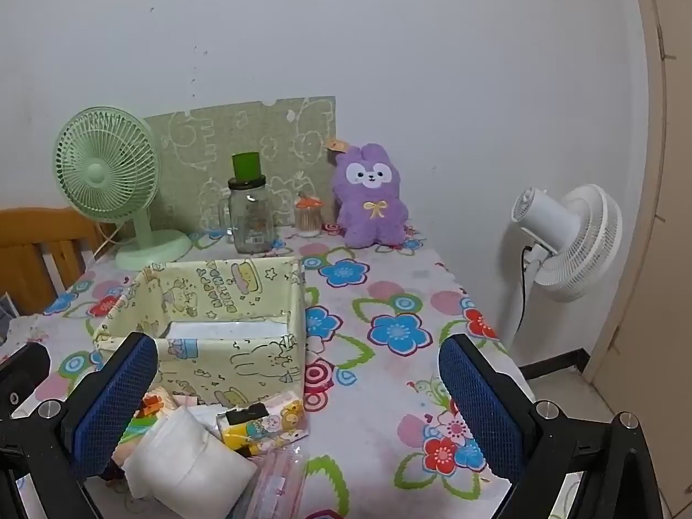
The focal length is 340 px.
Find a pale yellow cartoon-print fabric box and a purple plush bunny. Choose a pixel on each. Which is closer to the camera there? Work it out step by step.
Pale yellow cartoon-print fabric box: pixel (237, 370), depth: about 27.8 cm
Purple plush bunny: pixel (365, 183), depth: about 63.5 cm
Depths: 27.8 < 63.5
Answer: pale yellow cartoon-print fabric box
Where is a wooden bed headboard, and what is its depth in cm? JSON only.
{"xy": [10, 250], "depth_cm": 77.2}
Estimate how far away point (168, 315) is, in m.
0.42
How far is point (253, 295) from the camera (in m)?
0.41
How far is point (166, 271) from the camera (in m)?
0.41
